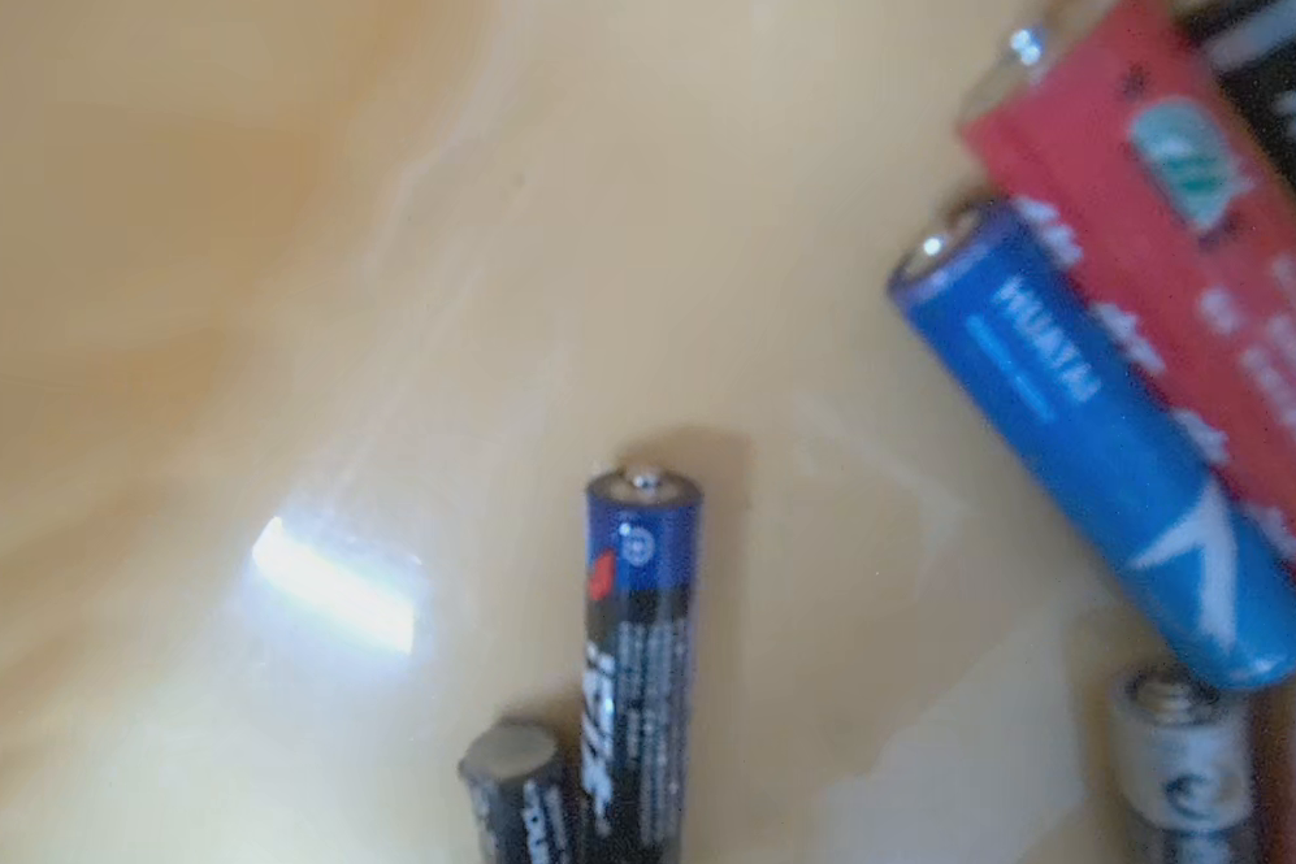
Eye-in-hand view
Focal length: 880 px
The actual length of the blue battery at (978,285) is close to 0.044 m.
